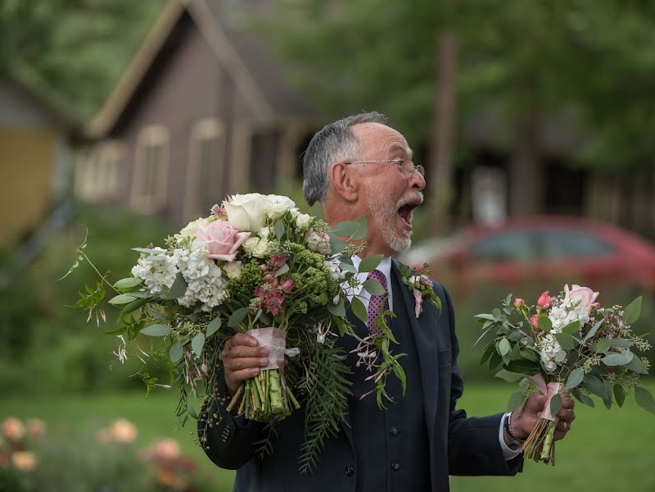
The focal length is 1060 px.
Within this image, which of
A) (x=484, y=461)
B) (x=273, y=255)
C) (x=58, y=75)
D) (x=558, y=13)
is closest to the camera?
(x=273, y=255)

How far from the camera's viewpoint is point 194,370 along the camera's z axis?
3127 mm

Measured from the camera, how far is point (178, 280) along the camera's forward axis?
301 cm

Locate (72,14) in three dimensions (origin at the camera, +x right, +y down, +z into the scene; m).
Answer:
(-3.21, -2.92, 13.36)

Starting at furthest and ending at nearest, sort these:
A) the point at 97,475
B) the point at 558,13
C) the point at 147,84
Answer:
the point at 147,84, the point at 558,13, the point at 97,475

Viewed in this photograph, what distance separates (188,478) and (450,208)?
1859 centimetres

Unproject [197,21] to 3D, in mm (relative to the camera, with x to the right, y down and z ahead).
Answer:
(-3133, -5406, 25560)

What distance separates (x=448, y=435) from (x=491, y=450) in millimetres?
165

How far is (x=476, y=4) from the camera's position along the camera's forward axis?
17.2 metres

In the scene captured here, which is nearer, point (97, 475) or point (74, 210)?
point (97, 475)

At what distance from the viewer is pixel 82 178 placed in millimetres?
35700

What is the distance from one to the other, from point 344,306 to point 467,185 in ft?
78.4

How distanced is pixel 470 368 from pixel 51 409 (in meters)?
4.60

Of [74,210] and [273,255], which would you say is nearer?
[273,255]

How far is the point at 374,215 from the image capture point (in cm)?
354

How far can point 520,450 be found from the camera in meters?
3.62

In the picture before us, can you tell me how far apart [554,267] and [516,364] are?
1014cm

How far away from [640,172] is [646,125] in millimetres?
9306

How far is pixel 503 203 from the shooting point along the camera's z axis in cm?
2777

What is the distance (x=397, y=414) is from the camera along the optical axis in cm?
337

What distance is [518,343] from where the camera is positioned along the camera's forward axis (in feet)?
11.3

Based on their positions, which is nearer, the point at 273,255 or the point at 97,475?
the point at 273,255

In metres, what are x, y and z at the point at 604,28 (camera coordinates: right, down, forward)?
(4.64, -3.64, 17.68)
